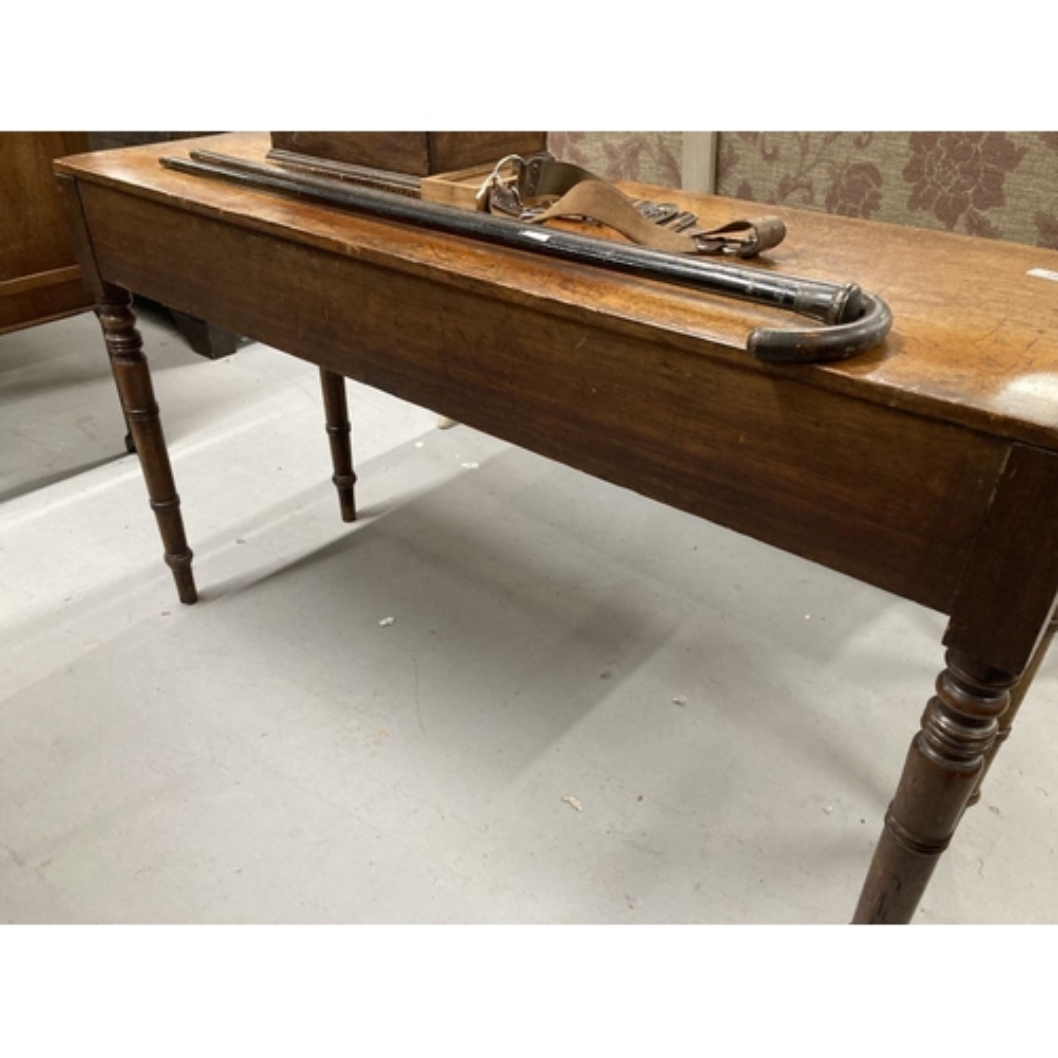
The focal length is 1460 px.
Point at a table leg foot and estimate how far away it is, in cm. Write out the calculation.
Position in the image: (147, 430)
Edges: (108, 286), (189, 599)
Apparent size = sqrt((189 - 108)^2 + (599 - 286)^2) = 323 px
Real size: about 51.5 cm
Distance = focal length * real size / apparent size = 1460 * 51.5 / 323 = 232.8 cm
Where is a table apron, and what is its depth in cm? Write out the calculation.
Position in the image: (589, 394)
Edges: (87, 216), (976, 527)
Apparent size = sqrt((976 - 87)^2 + (527 - 216)^2) = 942 px
Real size: about 102.1 cm
Distance = focal length * real size / apparent size = 1460 * 102.1 / 942 = 158.2 cm
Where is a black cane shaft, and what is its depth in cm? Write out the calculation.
Position in the image: (593, 252)
Edges: (168, 157), (885, 329)
Apparent size = sqrt((885 - 168)^2 + (329 - 157)^2) = 737 px
Real size: about 80.6 cm
Distance = focal length * real size / apparent size = 1460 * 80.6 / 737 = 159.7 cm
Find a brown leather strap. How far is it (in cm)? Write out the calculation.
Position in the image: (627, 214)
Edges: (508, 187), (777, 244)
Apparent size = sqrt((777 - 508)^2 + (244 - 187)^2) = 275 px
Real size: about 32.8 cm
Distance = focal length * real size / apparent size = 1460 * 32.8 / 275 = 174.1 cm
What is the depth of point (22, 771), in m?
2.161
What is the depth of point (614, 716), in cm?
225.3
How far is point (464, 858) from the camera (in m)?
2.011
